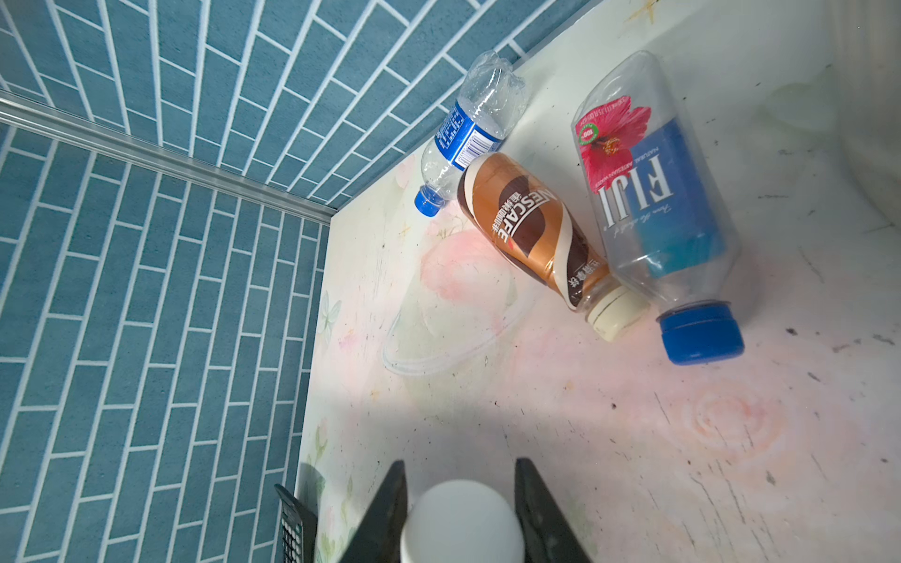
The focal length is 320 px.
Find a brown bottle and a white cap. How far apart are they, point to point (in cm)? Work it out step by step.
Brown bottle: at (511, 206), depth: about 22.7 cm
White cap: at (621, 308), depth: about 18.8 cm
Difference in the image plane: about 8.8 cm
Depth difference = 22.7 - 18.8 = 3.9 cm
Straight-line distance = sqrt(difference in the image plane^2 + depth difference^2) = sqrt(8.8^2 + 3.9^2) = 9.6 cm
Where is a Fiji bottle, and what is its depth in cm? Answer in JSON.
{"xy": [668, 231], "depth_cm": 15.3}
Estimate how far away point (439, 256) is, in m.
0.385
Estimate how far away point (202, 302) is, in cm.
59.8
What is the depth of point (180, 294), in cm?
57.9
